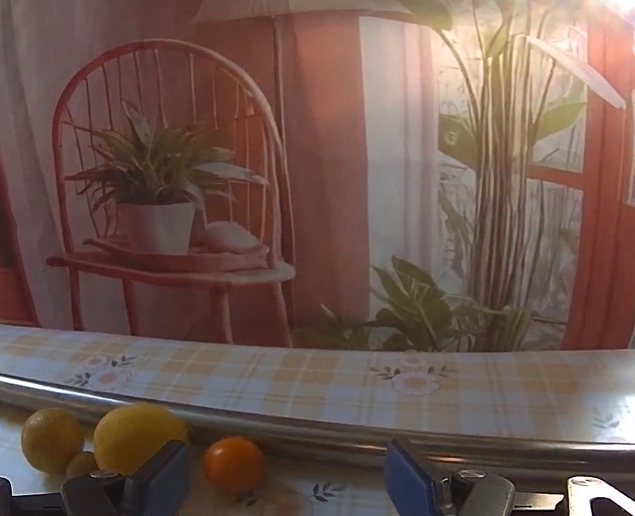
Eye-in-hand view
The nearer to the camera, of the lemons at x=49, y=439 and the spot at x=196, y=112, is the lemons at x=49, y=439.
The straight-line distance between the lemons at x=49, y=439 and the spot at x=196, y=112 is 52 centimeters.
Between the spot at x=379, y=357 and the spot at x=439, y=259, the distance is 27 centimeters.
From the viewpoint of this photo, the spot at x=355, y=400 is 39 centimeters away.
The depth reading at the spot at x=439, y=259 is 69 centimeters.
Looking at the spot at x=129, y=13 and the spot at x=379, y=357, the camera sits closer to the spot at x=379, y=357.
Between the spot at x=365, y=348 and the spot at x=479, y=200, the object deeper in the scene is the spot at x=365, y=348.
